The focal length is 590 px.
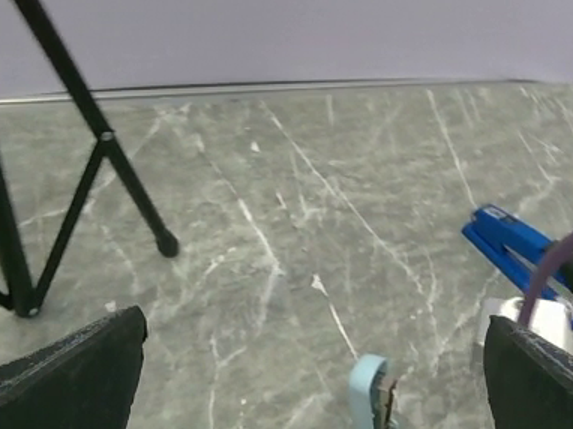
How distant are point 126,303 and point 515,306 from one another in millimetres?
314

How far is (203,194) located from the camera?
1.947 ft

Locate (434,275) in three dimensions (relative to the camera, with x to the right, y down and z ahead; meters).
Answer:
(0.144, 0.059, 0.558)

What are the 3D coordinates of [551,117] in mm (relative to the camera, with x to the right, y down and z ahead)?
(373, -137, 807)

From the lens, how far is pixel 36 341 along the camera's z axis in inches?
17.81

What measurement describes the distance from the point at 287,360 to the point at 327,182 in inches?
9.04

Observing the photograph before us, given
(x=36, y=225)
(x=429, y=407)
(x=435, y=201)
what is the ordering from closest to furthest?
(x=429, y=407)
(x=36, y=225)
(x=435, y=201)

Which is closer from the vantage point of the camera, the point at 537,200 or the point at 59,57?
the point at 59,57

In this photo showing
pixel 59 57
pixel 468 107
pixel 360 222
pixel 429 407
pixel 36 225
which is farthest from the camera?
pixel 468 107

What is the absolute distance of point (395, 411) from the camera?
1.468ft

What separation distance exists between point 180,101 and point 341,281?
0.30m

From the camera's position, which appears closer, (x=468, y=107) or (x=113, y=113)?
(x=113, y=113)

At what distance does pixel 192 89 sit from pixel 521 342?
648 millimetres

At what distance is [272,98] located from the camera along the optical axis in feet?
2.40

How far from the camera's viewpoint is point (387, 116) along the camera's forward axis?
74.3 centimetres

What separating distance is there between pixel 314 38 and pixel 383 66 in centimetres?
11.6

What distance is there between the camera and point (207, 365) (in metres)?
0.46

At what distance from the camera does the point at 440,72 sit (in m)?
0.83

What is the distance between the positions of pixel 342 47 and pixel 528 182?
287 mm

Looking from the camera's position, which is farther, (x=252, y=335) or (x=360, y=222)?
(x=360, y=222)

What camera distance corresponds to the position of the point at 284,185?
620mm

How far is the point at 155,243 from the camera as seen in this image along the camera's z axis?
0.54 m

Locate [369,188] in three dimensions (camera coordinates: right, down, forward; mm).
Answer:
(91, -28, 637)
